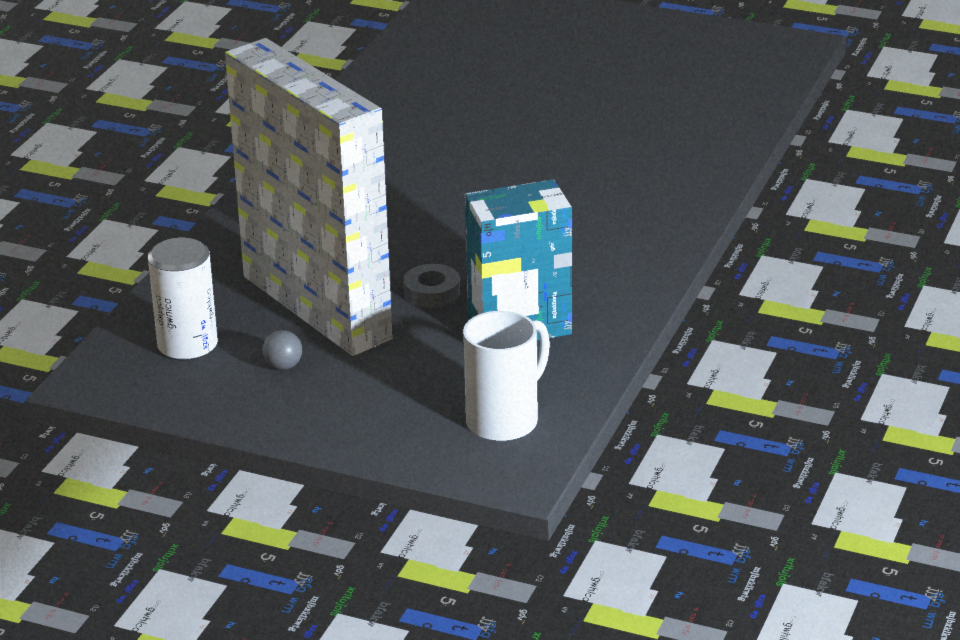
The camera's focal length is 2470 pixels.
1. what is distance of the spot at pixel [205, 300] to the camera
2.68m
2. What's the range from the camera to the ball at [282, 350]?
2.66m
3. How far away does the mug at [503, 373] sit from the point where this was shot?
2.52m
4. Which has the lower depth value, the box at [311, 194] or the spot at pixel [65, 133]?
The box at [311, 194]
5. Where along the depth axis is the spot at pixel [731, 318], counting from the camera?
4.14m
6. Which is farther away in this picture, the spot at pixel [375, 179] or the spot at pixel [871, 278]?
The spot at pixel [871, 278]
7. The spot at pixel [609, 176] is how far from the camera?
3.03m
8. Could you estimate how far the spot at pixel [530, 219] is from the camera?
2.64m
